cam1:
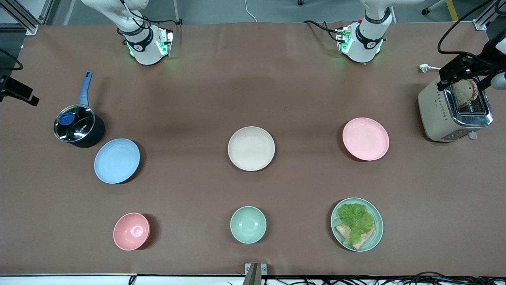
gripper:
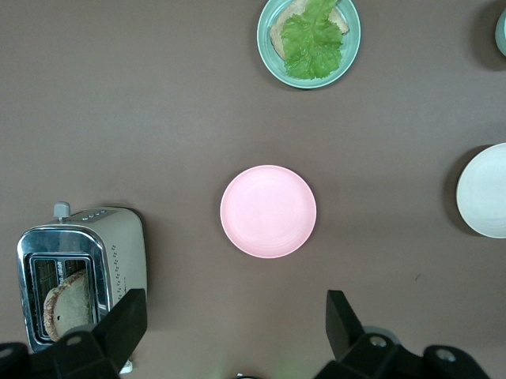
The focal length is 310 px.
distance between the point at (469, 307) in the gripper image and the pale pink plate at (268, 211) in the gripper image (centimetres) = 49.6
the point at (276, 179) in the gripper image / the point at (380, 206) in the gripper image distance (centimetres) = 22.9
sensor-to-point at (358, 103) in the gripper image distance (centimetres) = 62.1
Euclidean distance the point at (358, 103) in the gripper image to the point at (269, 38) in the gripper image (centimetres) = 21.8
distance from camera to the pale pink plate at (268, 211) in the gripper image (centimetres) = 65.5
